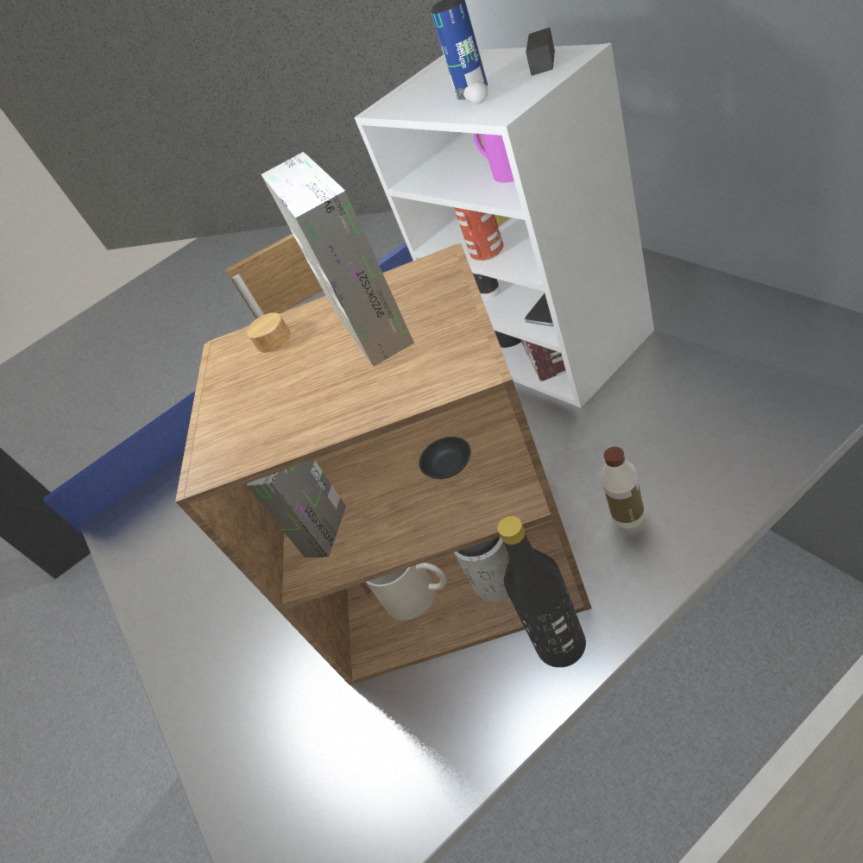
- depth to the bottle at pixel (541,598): 88.1cm
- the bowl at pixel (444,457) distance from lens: 102.3cm
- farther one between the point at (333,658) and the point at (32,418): the point at (32,418)
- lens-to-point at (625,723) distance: 175.8cm
